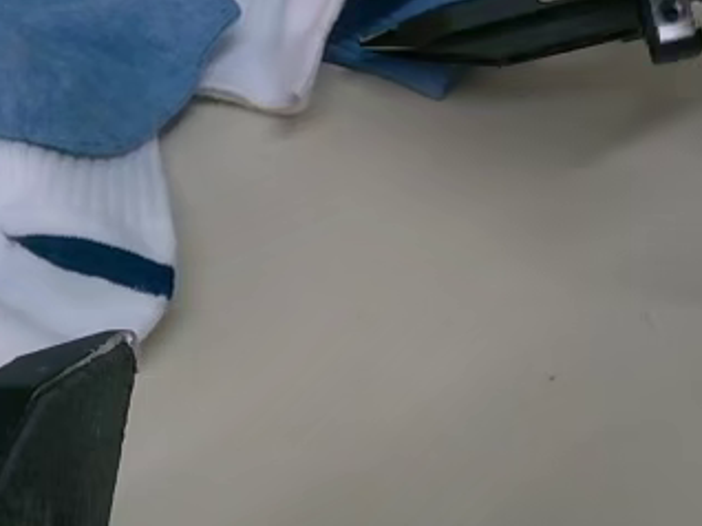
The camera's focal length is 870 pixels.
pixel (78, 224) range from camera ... 0.191 m.
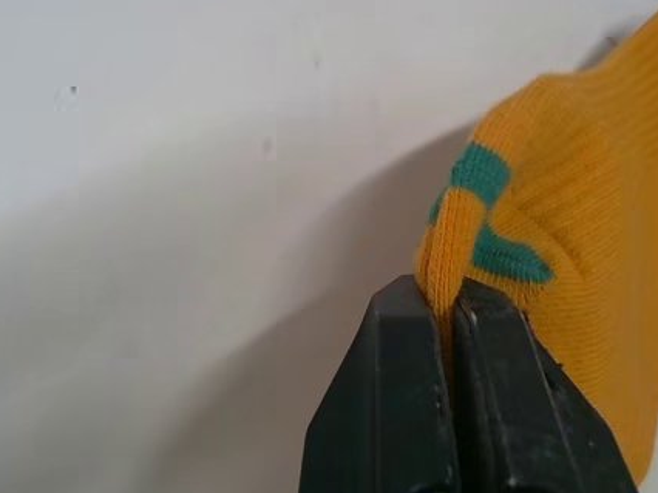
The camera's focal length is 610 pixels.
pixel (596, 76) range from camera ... 0.141 m.
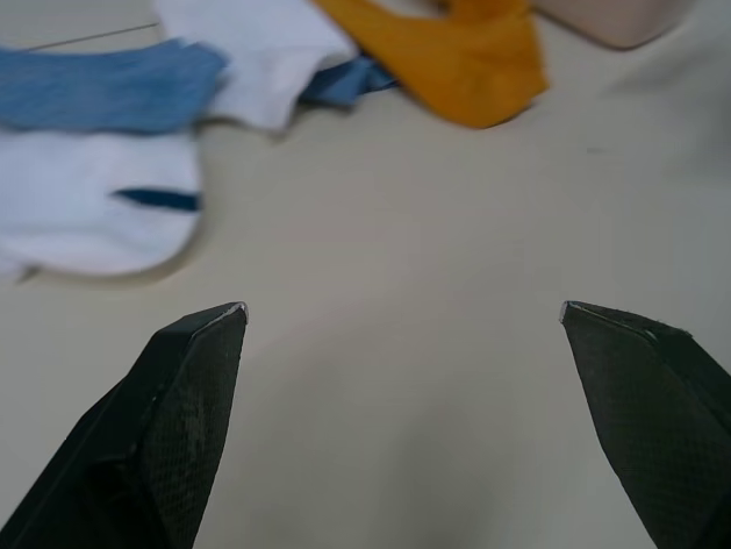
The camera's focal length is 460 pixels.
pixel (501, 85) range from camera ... 0.273 m.
